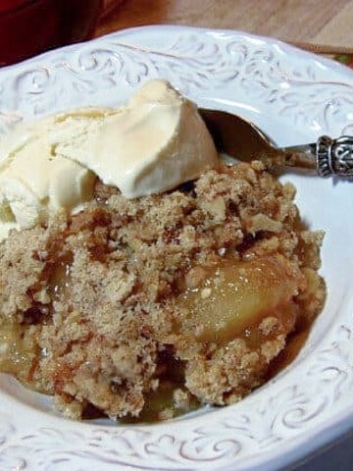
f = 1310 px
The physical width of the cooked apple slice at pixel (238, 298) comes out to 2.6 cm.
The estimate for the length of the vanilla ice cream scoop at pixel (143, 142) is 6.0 cm.
As far as I can tell, the vanilla ice cream scoop at pixel (143, 142) is 50.4 cm from the camera.
